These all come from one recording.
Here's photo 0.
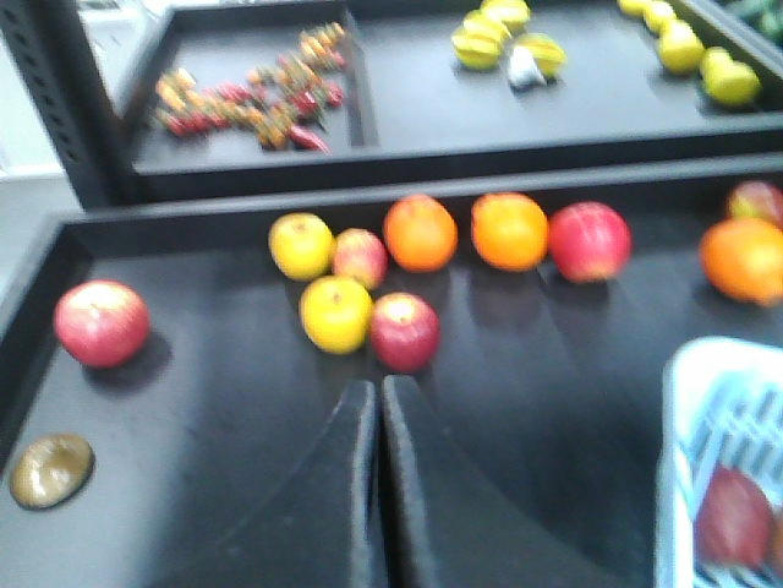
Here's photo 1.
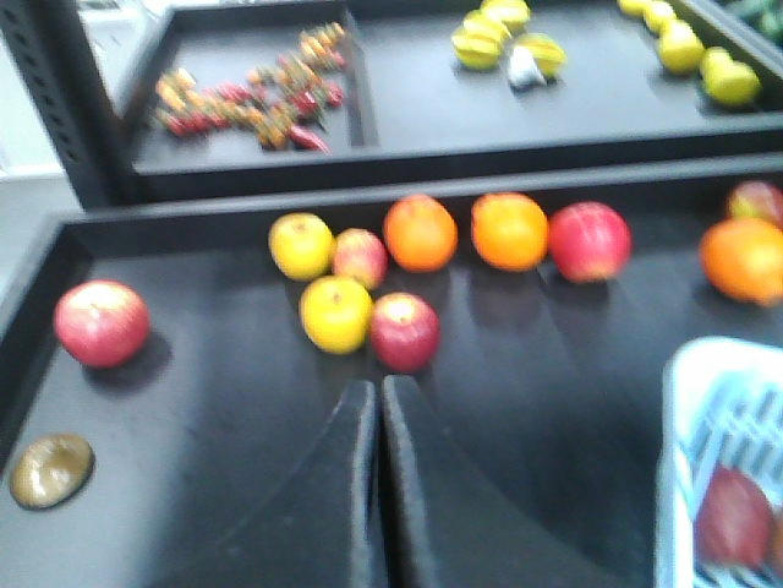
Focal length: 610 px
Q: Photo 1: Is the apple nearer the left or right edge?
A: Left.
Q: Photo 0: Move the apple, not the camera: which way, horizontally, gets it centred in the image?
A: Right.
